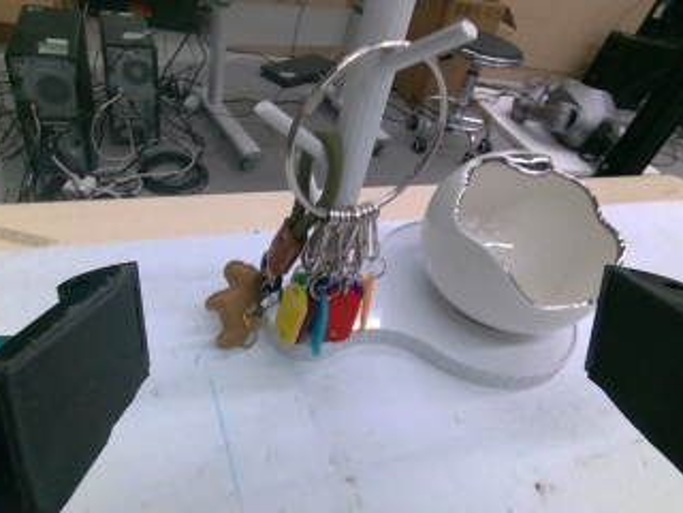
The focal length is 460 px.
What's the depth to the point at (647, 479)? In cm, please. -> 29.9 cm
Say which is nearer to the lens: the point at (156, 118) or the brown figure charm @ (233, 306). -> the brown figure charm @ (233, 306)
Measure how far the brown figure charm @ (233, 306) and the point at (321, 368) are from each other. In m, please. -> 0.070 m
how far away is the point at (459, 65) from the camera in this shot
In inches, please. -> 81.3 in
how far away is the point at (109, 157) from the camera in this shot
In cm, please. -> 144.1 cm
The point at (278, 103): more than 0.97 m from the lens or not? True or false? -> true
